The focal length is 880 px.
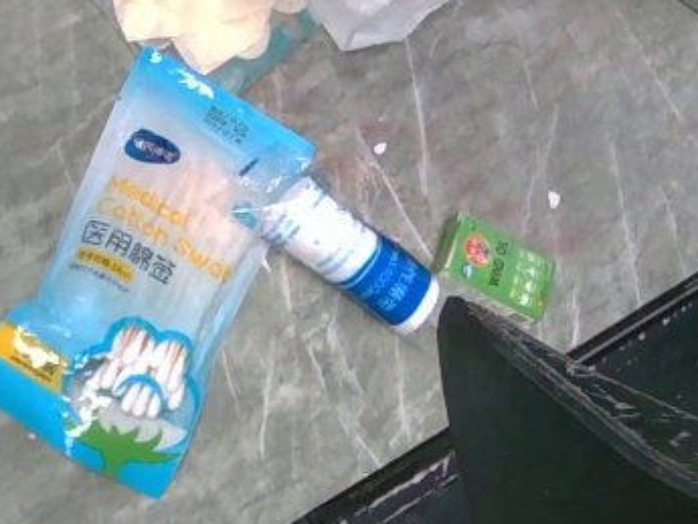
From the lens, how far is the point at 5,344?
32.3 centimetres

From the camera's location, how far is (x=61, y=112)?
363 millimetres

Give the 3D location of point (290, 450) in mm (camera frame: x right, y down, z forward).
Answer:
(-27, 81, 384)

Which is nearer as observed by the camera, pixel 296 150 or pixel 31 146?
pixel 31 146

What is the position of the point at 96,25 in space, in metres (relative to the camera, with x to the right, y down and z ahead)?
(-0.114, -0.107, 0.378)

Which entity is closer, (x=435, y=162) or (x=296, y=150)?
(x=296, y=150)

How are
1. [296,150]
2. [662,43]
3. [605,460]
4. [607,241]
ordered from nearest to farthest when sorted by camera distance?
[605,460], [296,150], [607,241], [662,43]

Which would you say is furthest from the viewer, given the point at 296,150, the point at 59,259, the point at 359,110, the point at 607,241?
the point at 607,241

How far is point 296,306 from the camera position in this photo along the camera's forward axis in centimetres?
39.9

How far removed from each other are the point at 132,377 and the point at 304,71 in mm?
175

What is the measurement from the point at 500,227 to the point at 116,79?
21.0cm

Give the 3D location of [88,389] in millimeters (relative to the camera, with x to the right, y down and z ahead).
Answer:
(-102, 50, 332)

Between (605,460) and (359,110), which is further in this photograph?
(359,110)

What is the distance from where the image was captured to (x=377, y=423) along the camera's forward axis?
0.41 m

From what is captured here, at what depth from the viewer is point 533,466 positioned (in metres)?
0.11

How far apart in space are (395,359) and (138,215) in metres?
0.14

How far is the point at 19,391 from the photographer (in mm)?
324

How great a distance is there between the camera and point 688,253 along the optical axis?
20.69 inches

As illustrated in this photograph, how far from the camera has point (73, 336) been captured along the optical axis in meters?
0.33

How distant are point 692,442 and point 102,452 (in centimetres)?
28.3

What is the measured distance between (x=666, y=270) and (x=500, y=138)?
0.12m

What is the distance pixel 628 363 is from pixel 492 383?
38.2 centimetres

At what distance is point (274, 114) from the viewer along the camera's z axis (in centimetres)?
41.4
